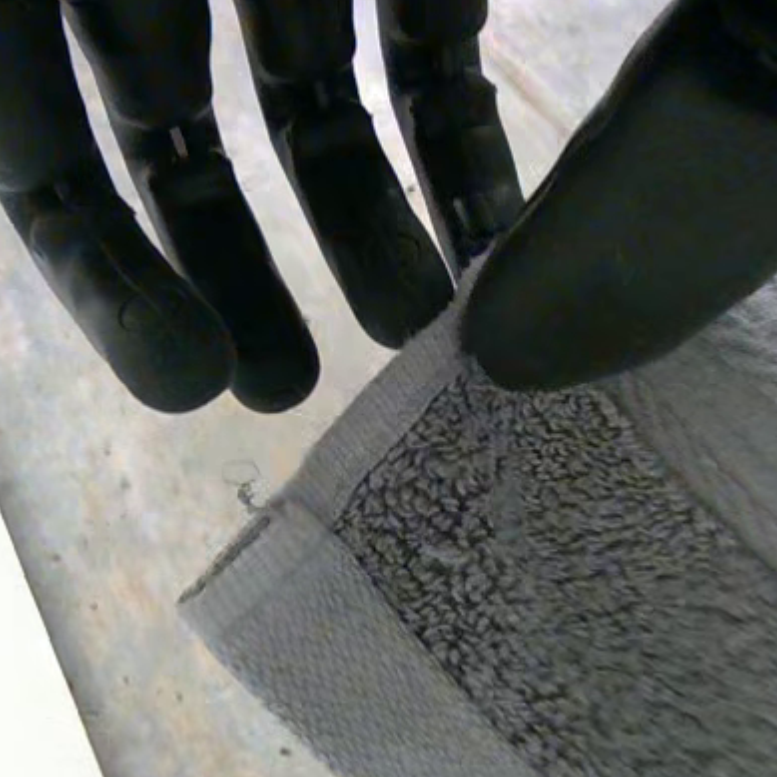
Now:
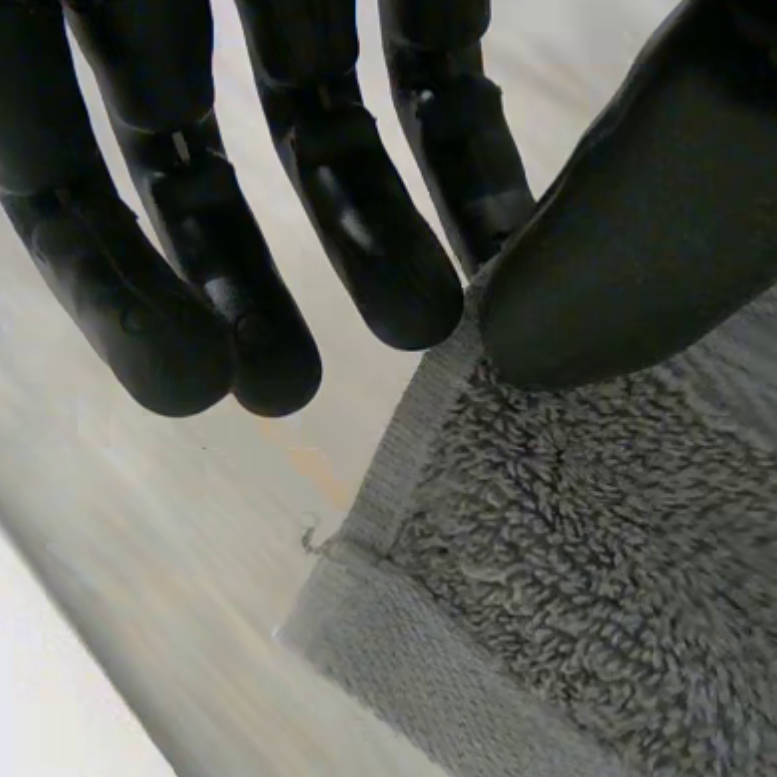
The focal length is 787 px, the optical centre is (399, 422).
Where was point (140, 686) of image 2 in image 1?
[111, 726]
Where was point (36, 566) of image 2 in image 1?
[41, 583]
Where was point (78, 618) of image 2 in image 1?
[68, 644]
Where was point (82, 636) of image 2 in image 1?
[68, 662]
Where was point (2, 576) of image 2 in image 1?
[7, 586]
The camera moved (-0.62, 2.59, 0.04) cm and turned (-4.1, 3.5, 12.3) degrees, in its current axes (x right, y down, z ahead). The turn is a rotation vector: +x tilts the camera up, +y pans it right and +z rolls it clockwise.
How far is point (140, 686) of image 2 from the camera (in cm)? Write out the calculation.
Match in image 1: (111, 726)
Lens distortion: small
Corrected for the turn = (111, 726) rotated by (4.1, -3.5, -12.3) degrees = (130, 728)
Parallax in y = 728 - 686 = 42 px
Pixels from centre = 728 - 422 = 306 px
Depth = (focal length × move down - pixels from centre × move ahead) / parallax = (787 × 2.59 - 306 × 0.04) / 42 = (2038.33 - 12.24) / 42 = 2026.09 / 42 = 48.2 cm
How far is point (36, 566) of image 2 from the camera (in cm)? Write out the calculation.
Match in image 1: (41, 583)
Lens distortion: small
Corrected for the turn = (41, 583) rotated by (4.1, -3.5, -12.3) degrees = (25, 608)
Parallax in y = 608 - 566 = 42 px
Pixels from centre = 608 - 422 = 186 px
Depth = (focal length × move down - pixels from centre × move ahead) / parallax = (787 × 2.59 - 186 × 0.04) / 42 = (2038.33 - 7.44) / 42 = 2030.89 / 42 = 48.4 cm
